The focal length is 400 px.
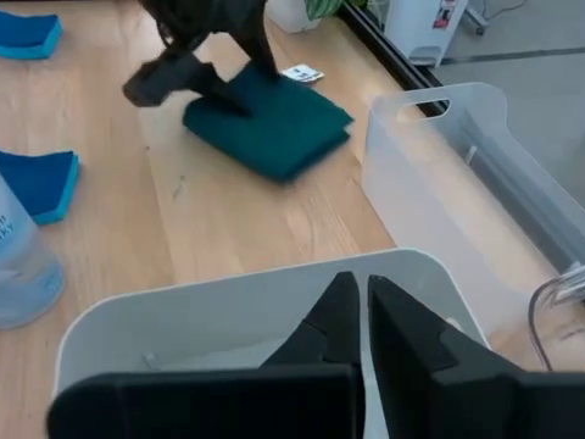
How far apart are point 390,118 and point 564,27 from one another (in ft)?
11.26

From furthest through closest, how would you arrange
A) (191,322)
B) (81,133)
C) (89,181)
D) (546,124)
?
(546,124)
(81,133)
(89,181)
(191,322)

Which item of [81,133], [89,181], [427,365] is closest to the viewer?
[427,365]

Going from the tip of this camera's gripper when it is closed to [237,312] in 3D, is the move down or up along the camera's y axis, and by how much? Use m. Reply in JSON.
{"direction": "down", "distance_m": 0.032}

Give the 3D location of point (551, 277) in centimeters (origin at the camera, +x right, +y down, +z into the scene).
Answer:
(21.8, 4.9, 31.3)

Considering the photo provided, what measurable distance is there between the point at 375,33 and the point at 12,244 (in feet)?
1.58

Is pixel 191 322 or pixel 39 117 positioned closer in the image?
pixel 191 322

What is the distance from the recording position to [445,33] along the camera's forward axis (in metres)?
2.06

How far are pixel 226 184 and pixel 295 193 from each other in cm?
6.2

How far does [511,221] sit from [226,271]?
0.851 ft

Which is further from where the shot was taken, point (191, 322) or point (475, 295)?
point (475, 295)

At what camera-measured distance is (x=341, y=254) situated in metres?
0.32

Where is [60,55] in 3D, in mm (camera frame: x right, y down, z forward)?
(-256, -182, 463)

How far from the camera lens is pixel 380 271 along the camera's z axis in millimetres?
230

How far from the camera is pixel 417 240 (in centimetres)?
29.3

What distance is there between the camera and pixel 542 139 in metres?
1.88

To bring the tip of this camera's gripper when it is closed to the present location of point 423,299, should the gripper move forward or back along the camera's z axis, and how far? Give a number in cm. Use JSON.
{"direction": "forward", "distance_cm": 12.6}

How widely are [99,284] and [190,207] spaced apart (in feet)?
0.30

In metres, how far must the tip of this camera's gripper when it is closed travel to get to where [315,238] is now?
0.22

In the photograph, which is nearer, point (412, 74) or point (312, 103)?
point (312, 103)

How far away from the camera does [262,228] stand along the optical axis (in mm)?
331

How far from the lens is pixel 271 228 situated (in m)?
0.33

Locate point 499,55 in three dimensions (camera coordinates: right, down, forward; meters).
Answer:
(1.325, -1.053, 2.423)

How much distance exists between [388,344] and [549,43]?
10.946 ft

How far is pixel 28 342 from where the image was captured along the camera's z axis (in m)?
0.26

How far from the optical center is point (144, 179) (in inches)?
13.99

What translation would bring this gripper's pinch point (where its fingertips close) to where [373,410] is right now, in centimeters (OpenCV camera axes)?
(2.9, 9.8, 13.1)
